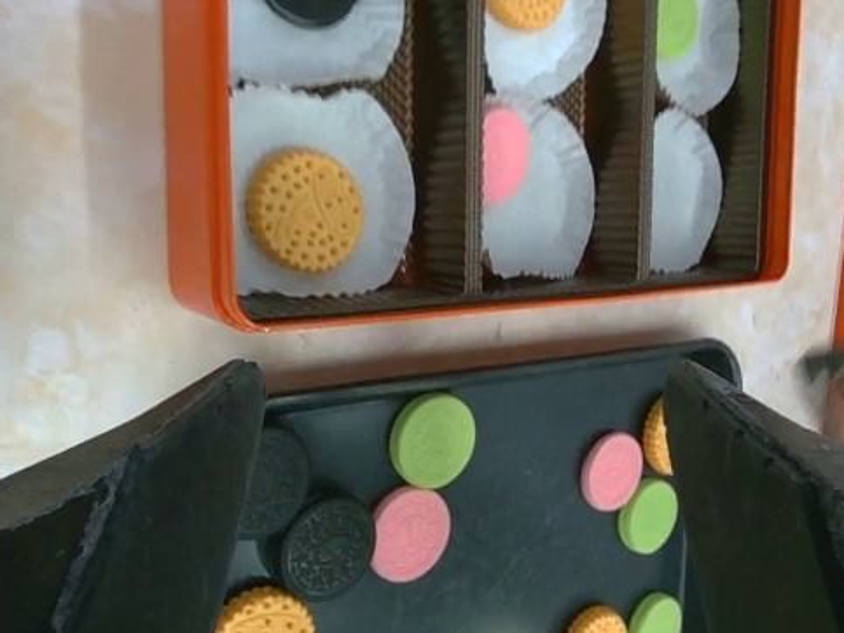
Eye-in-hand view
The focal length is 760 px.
Imagine sliding the white paper liner at pixel x=380, y=166 to where the orange box at pixel x=198, y=105 is: how far left/right, up/down and forward/back does it go, by the camera's axes? left by 51 mm, up by 9 mm and back by 76 mm
On the screen, which way vertically is the black tray at pixel x=519, y=411 from the orange box at pixel x=198, y=105? Up or down? down
Can you tell me if the orange box at pixel x=198, y=105 is right or left of the black tray at pixel x=519, y=411 in this shot? left
Does sliding the black tray at pixel x=519, y=411 across to the orange box at pixel x=198, y=105 bring it closer to the camera or take it farther from the camera? closer
